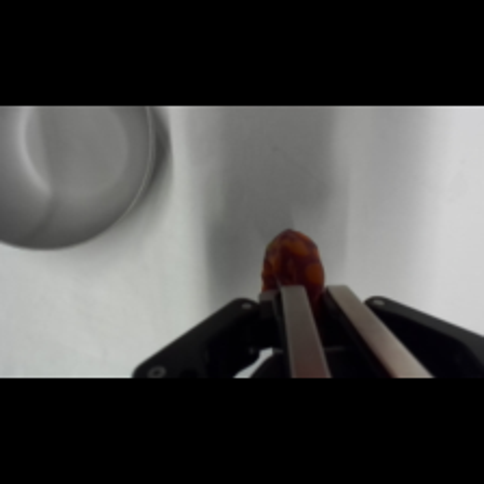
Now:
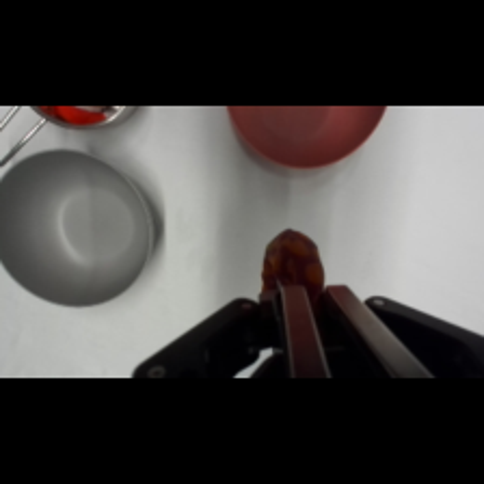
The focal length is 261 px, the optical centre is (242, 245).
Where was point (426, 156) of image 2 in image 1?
out of view
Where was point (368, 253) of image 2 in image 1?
[462, 164]
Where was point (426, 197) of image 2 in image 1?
out of view
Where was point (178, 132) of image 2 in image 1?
out of view
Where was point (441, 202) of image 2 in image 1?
out of view
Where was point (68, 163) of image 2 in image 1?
out of view
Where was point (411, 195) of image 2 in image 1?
out of view
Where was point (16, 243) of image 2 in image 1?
out of view
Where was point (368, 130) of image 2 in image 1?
out of view
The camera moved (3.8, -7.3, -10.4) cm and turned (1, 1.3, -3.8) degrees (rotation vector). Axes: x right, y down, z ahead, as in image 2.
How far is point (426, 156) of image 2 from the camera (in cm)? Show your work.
In image 1: out of view, so can't triangulate
Estimated depth ≈ 34.5 cm
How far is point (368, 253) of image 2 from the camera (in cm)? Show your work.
In image 1: (462, 164)
Lens distortion: small
Corrected for the turn = (462, 164) rotated by (-1, -1.3, 3.8) degrees = (456, 185)
Parallax in x = 456 − 368 = 88 px
Pixels from centre = 456 − 242 = 214 px
Depth = (focal length × move right − pixels from centre × move ahead) / parallax = (261 × 3.8 − 214 × (-10.4)) / 88 = (991.8 − (-2225.6)) / 88 = 3217.4 / 88 = 36.6 cm
